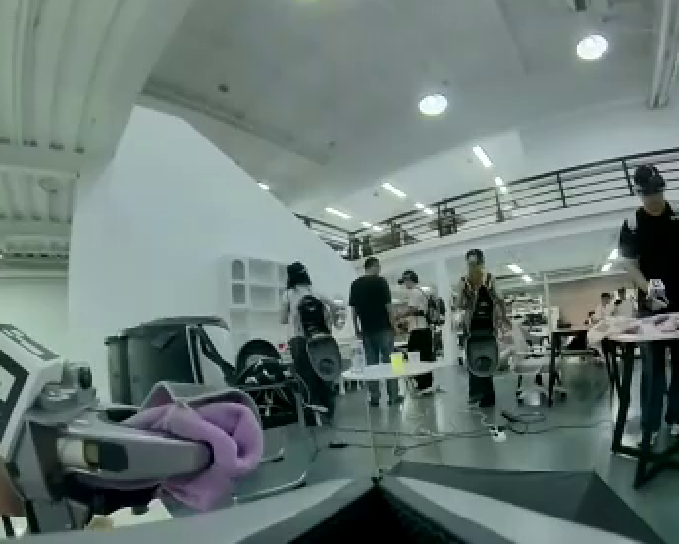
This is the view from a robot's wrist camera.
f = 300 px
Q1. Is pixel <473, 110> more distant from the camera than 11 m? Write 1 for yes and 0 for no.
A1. 0

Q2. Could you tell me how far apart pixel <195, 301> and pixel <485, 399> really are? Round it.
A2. Around 3.3 m.

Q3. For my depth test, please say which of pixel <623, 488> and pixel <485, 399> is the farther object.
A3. Pixel <485, 399>.

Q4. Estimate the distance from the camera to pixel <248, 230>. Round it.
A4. Around 4.0 m.

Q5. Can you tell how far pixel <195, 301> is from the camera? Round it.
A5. Around 3.2 m.

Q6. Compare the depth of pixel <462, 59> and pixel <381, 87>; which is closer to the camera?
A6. Pixel <462, 59>.

